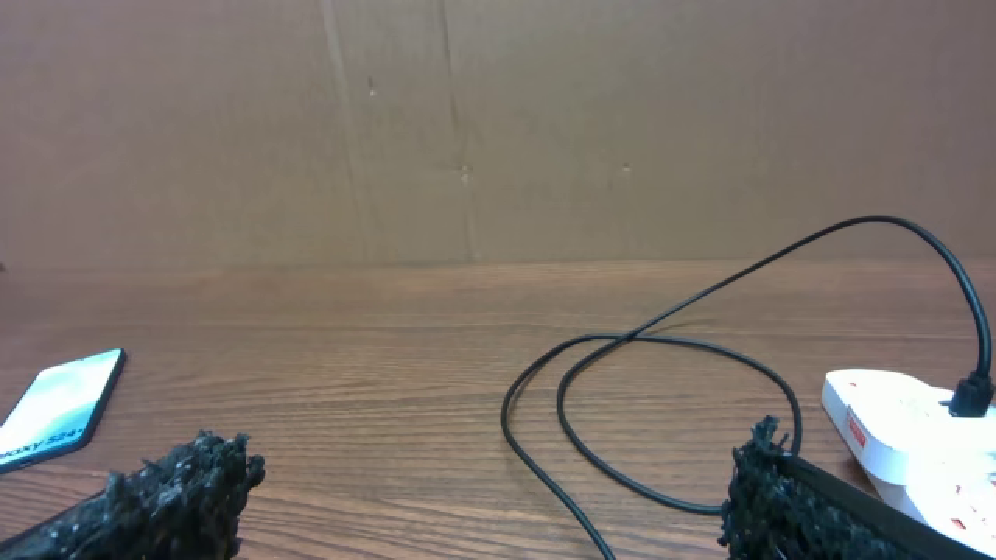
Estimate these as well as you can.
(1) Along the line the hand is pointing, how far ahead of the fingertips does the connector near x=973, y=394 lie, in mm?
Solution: Around 138 millimetres.
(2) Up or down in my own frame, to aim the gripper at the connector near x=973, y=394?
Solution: Down.
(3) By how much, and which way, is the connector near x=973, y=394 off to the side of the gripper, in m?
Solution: Right by 0.24 metres.
